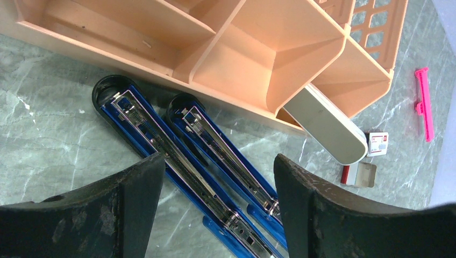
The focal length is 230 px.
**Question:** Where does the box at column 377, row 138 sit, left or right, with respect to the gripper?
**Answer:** right

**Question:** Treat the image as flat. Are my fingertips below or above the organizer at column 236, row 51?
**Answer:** below

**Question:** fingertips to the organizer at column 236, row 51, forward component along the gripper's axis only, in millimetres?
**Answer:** 81 mm

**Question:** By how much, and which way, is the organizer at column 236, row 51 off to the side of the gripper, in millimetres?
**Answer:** 13 mm right

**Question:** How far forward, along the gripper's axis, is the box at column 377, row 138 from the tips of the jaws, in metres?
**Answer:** 0.146 m

